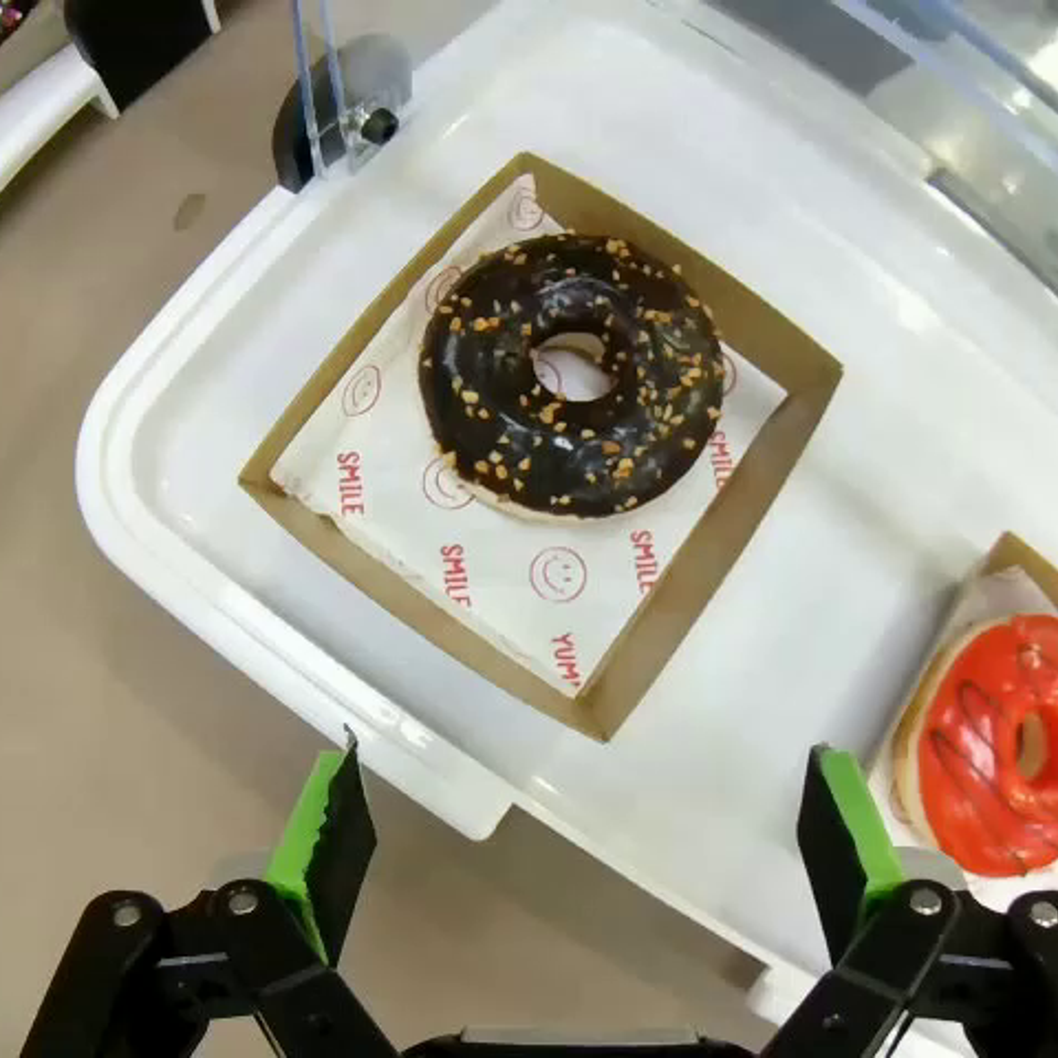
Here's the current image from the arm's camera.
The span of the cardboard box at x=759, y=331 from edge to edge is 13 centimeters.
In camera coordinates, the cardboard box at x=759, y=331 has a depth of 25 centimeters.
